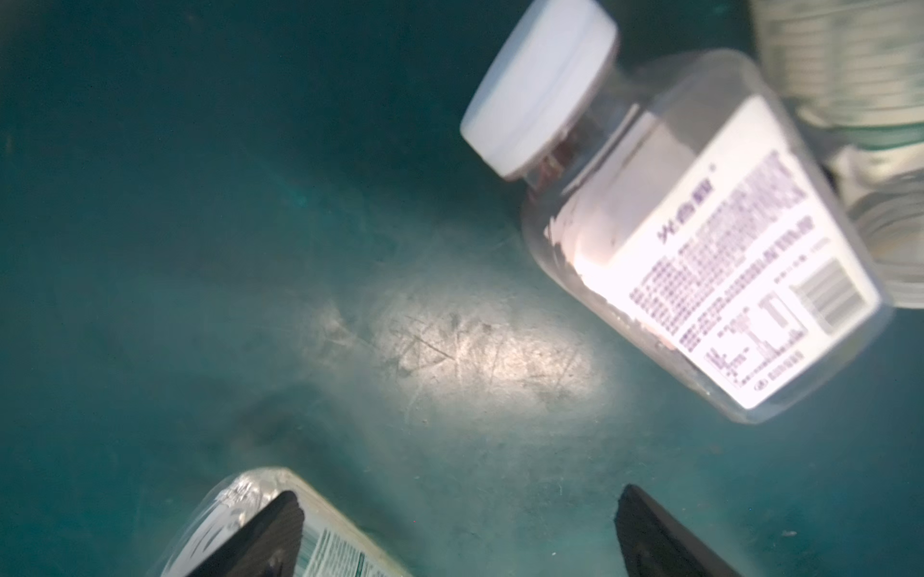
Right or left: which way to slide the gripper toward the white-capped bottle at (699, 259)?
Right.
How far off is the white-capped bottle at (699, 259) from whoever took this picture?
~9.1 cm.
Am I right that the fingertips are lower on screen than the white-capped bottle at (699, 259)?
Yes.
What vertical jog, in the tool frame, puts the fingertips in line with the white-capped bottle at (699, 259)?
6.0 cm up.
